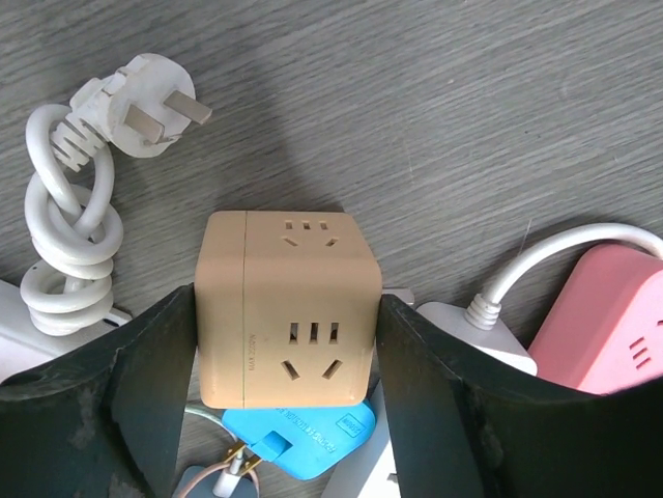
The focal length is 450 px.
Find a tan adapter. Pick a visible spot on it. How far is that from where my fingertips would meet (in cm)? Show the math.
Where the fingertips would meet: at (287, 301), depth ≈ 14.9 cm
Tan adapter: at (289, 279), depth ≈ 13.4 cm
Ahead = object depth − fingertip depth = 13.4 − 14.9 = -1.5 cm
Right of the fingertips ≈ 0.1 cm
Down from the fingertips ≈ -0.8 cm
Total distance = √(ahead² + right² + down²) = √((-1.5)² + 0.1² + (-0.8)²) = 1.7 cm
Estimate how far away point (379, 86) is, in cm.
16.5
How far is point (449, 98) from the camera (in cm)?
16.9
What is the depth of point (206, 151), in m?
0.171
